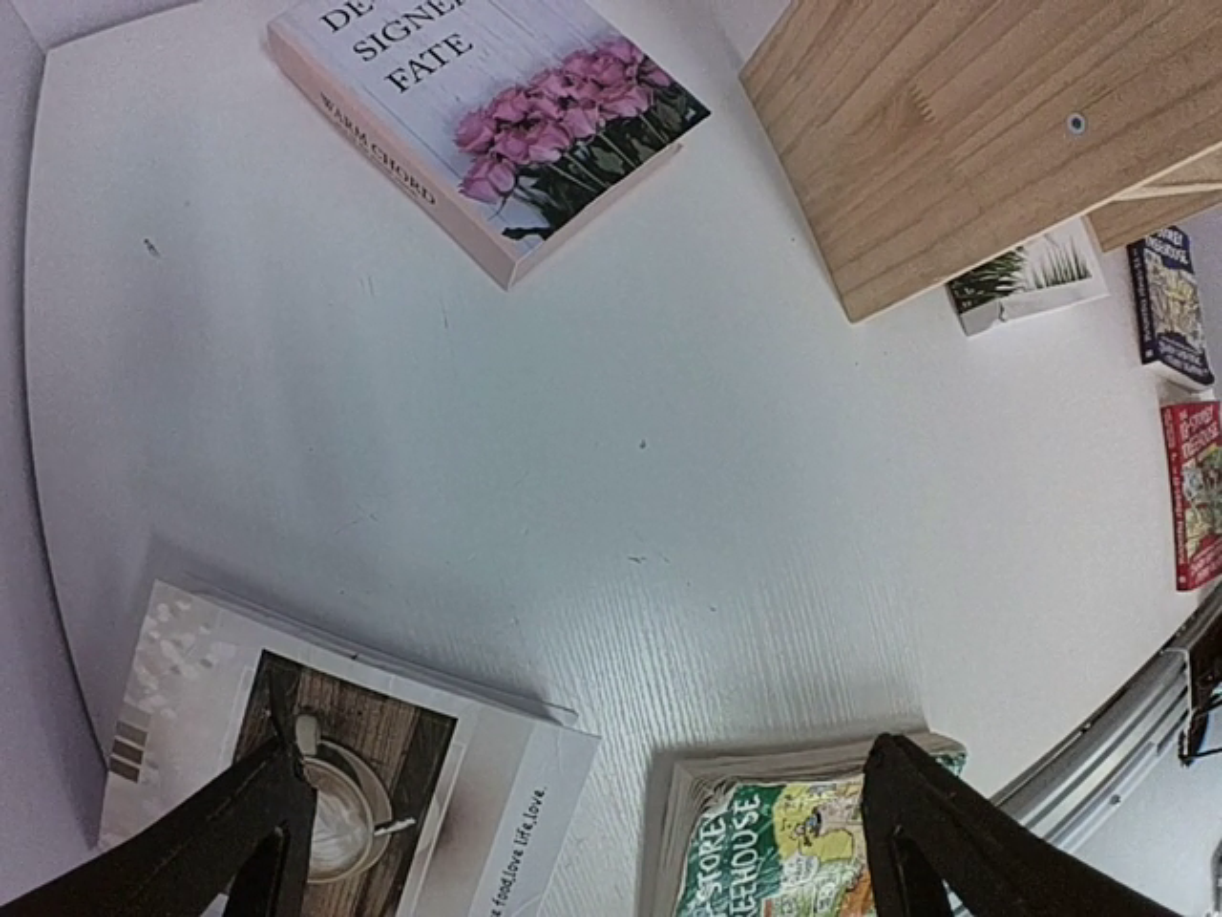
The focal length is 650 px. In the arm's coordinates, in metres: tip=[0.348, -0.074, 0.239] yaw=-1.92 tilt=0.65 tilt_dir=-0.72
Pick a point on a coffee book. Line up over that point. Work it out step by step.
Coffee book: pixel (363, 765)
Going straight down, the gripper lands at: (471, 624)
Offset right in the picture ≈ -0.054 m
Offset up in the picture ≈ -0.062 m
Picture right, in the arm's axes = (cos(yaw), sin(yaw)) = (cos(-1.92), sin(-1.92)) = (-0.342, -0.940)
Picture up, in the arm's axes = (-sin(yaw), cos(yaw)) = (0.940, -0.342)
Move = offset right * picture right + offset up * picture up = -0.054 * (-0.342, -0.940) + (-0.062) * (0.940, -0.342) = (-0.040, 0.072) m
Target = tip + move = (0.348, -0.074) + (-0.040, 0.072) = (0.308, -0.002) m
Distance to move = sqrt((-0.040)^2 + 0.072^2) = 0.082 m
Lined up already (within 0.02 m)? 0.082 >= 0.02, so no
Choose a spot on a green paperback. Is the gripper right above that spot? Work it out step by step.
Green paperback: pixel (783, 839)
Going straight down, the gripper lands at: (471, 624)
Offset right in the picture ≈ 0.169 m
Offset up in the picture ≈ -0.132 m
Picture right, in the arm's axes = (cos(yaw), sin(yaw)) = (cos(-1.92), sin(-1.92)) = (-0.342, -0.940)
Picture up, in the arm's axes = (-sin(yaw), cos(yaw)) = (0.940, -0.342)
Move = offset right * picture right + offset up * picture up = 0.169 * (-0.342, -0.940) + (-0.132) * (0.940, -0.342) = (-0.182, -0.114) m
Target = tip + move = (0.348, -0.074) + (-0.182, -0.114) = (0.166, -0.188) m
Distance to move = sqrt((-0.182)^2 + (-0.114)^2) = 0.215 m
Lined up (within 0.02 m)? 0.215 >= 0.02, so no
